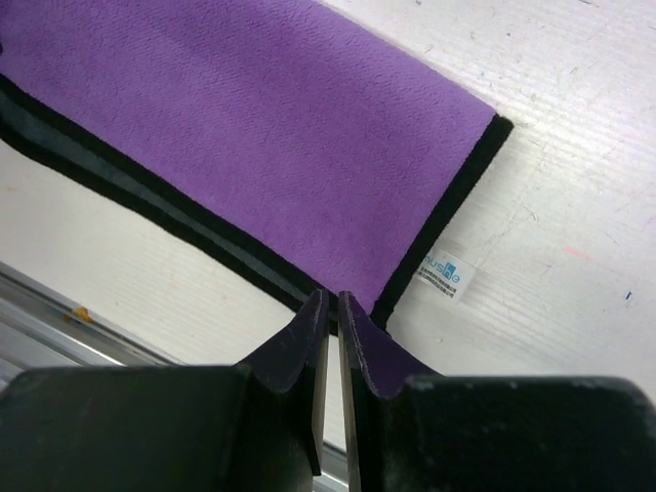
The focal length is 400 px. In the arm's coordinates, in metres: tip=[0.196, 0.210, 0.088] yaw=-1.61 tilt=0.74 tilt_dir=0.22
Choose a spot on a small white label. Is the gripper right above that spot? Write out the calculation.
Small white label: pixel (445, 272)
Where the gripper would land: (364, 263)
Gap right in the image ~ 0.043 m
Gap up in the image ~ -0.004 m
Image right, in the arm's axes = (cos(yaw), sin(yaw)) = (cos(-1.61), sin(-1.61)) = (-0.039, -0.999)
Image up, in the arm's axes = (-sin(yaw), cos(yaw)) = (0.999, -0.039)
Move = gap right * image right + gap up * image up = 0.043 * (-0.039, -0.999) + (-0.004) * (0.999, -0.039) = (-0.006, -0.043) m
New position = tip + move = (0.196, 0.210) + (-0.006, -0.043) = (0.190, 0.167) m
Distance to move = sqrt((-0.006)**2 + (-0.043)**2) = 0.043 m
Lined up (within 0.02 m)? 0.043 >= 0.02, so no
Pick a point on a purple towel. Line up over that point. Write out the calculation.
Purple towel: pixel (268, 115)
Where the gripper would land: (364, 263)
Gap right in the image ~ -0.054 m
Gap up in the image ~ 0.079 m
Image right, in the arm's axes = (cos(yaw), sin(yaw)) = (cos(-1.61), sin(-1.61)) = (-0.039, -0.999)
Image up, in the arm's axes = (-sin(yaw), cos(yaw)) = (0.999, -0.039)
Move = gap right * image right + gap up * image up = -0.054 * (-0.039, -0.999) + 0.079 * (0.999, -0.039) = (0.081, 0.051) m
New position = tip + move = (0.196, 0.210) + (0.081, 0.051) = (0.277, 0.261) m
Distance to move = sqrt(0.081**2 + 0.051**2) = 0.096 m
Lined up before the move (within 0.02 m)? 0.096 >= 0.02, so no
